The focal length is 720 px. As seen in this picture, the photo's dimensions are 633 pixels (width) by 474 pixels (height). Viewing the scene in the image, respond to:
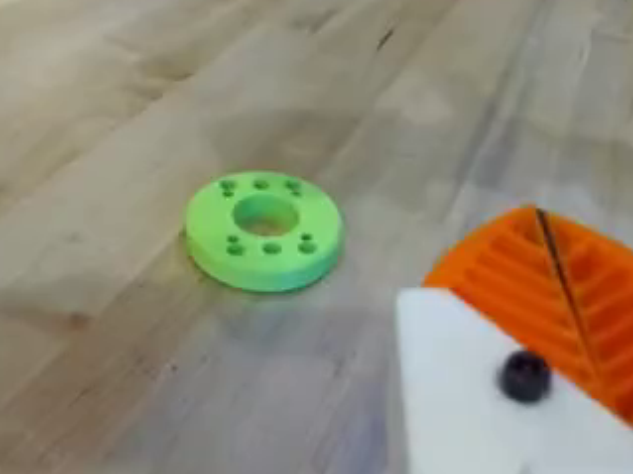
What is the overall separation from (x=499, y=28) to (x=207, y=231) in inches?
17.65

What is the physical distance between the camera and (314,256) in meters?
0.394

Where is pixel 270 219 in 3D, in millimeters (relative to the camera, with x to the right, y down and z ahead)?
(-27, -11, 433)

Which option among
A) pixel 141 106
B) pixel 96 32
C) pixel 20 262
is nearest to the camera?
pixel 20 262

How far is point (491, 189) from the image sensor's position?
1.617ft

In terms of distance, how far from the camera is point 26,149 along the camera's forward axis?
46.7 cm

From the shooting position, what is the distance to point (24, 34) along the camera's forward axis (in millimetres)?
579

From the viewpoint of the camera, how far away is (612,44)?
718mm

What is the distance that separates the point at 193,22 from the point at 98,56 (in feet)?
0.328

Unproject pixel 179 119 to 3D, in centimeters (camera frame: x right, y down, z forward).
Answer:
(-9.6, -8.3, 51.4)

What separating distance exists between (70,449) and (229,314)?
100 mm

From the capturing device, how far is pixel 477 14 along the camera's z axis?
0.731m

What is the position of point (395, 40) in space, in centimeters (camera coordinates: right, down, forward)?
(7.4, -18.2, 66.0)

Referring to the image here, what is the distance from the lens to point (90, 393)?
335 mm

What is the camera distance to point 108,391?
0.337 m

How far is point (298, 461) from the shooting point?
320mm

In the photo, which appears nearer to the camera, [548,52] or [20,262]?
[20,262]

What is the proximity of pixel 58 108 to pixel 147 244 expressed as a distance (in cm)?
15.6

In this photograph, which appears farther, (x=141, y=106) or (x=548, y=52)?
(x=548, y=52)

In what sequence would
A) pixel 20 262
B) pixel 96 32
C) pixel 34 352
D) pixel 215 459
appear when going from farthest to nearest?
pixel 96 32
pixel 20 262
pixel 34 352
pixel 215 459

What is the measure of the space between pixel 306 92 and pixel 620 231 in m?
0.256

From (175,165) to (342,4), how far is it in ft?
1.038

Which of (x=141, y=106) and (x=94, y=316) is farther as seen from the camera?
(x=141, y=106)
